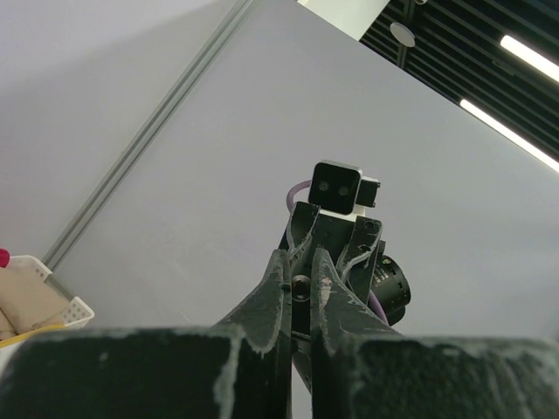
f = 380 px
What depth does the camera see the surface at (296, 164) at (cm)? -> The depth is 87.6cm.
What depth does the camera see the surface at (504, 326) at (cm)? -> The depth is 73.8cm.
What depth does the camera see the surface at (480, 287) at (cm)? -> The depth is 75.6cm.
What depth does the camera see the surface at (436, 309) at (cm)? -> The depth is 77.4cm.
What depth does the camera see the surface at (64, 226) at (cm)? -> The depth is 96.1cm.
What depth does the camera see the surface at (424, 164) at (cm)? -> The depth is 80.6cm.
